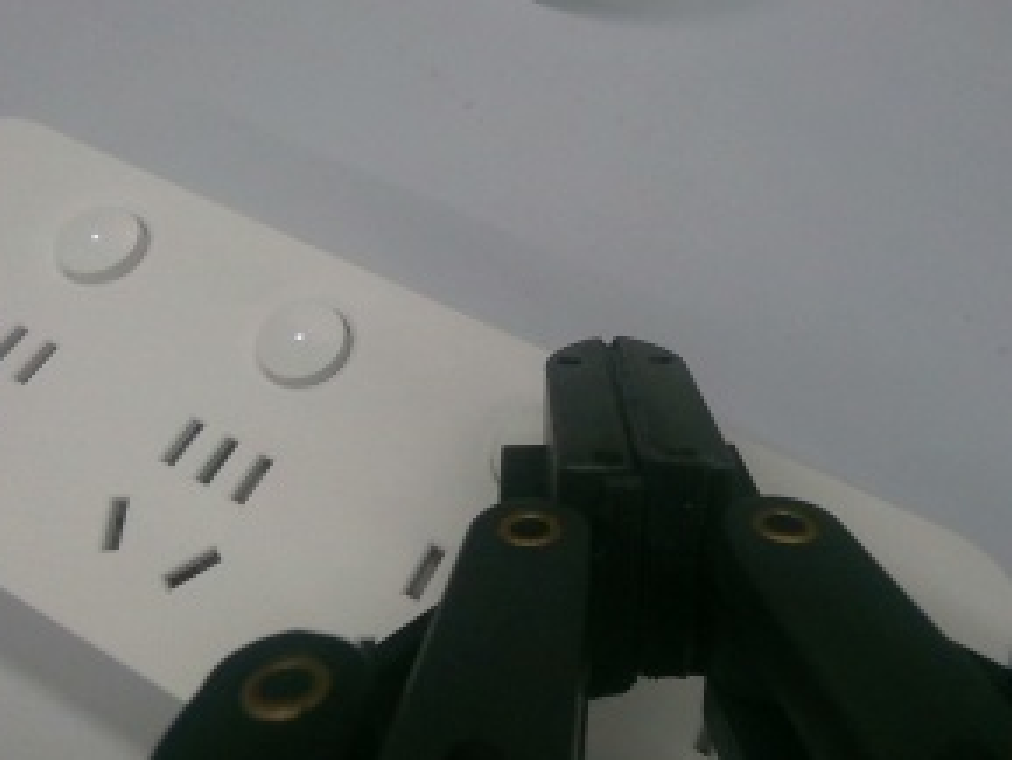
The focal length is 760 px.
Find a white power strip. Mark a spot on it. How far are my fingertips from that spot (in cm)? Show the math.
Where the fingertips would meet: pixel (584, 415), depth: about 11.2 cm
White power strip: pixel (162, 415), depth: about 11.5 cm
Ahead = object depth - fingertip depth = 11.5 - 11.2 = 0.3 cm
Right of the fingertips: about -6.4 cm
Down from the fingertips: about 0.0 cm
Distance = sqrt(ahead^2 + right^2 + down^2) = sqrt(0.3^2 + (-6.4)^2 + 0.0^2) = 6.4 cm
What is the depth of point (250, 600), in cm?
10.2
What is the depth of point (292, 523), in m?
0.107
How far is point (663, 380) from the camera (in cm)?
9.3
